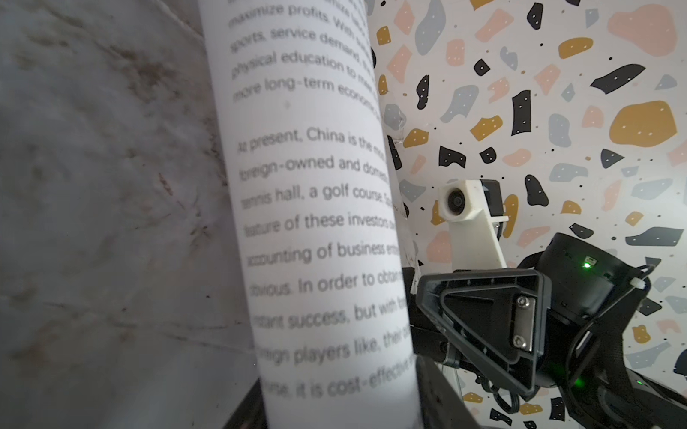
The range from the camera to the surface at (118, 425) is 95 mm.
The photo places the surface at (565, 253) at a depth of 230 mm.
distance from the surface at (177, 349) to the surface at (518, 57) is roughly 455 mm
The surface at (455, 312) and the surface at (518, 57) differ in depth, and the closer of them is the surface at (455, 312).
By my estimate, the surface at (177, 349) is 116 mm from the camera.
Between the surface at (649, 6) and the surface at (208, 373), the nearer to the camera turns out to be the surface at (208, 373).
